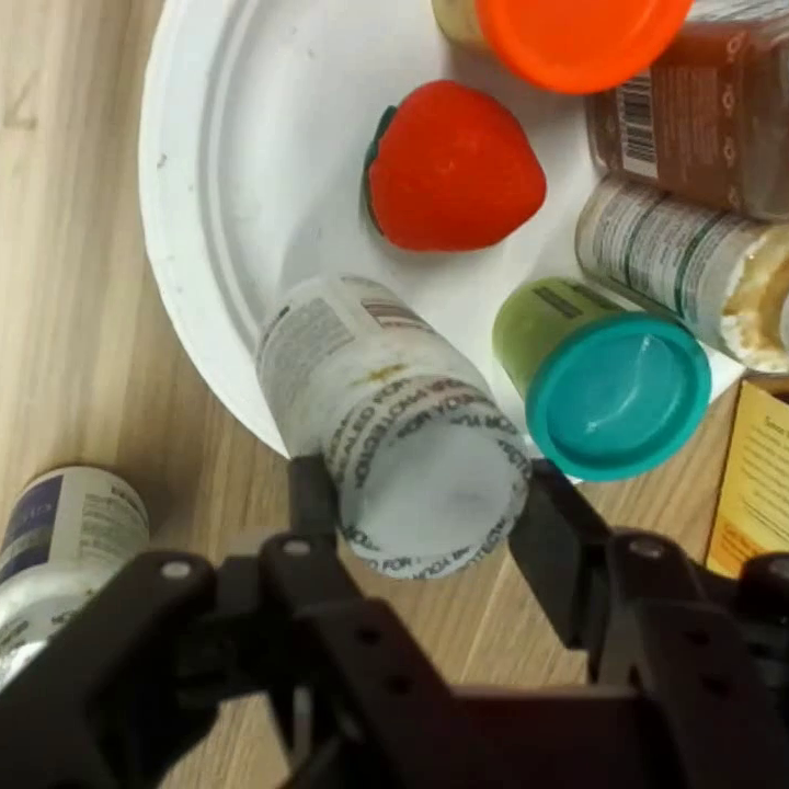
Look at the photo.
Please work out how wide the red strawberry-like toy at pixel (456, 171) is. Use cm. Somewhere near 4.3 cm.
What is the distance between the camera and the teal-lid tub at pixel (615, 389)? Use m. 0.229 m, roughly.
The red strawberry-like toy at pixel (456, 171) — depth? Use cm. Looks like 20.0 cm.
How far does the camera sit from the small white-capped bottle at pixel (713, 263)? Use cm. Depth: 19.5 cm.
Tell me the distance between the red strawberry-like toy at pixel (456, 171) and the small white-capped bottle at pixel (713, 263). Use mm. About 66 mm apart.
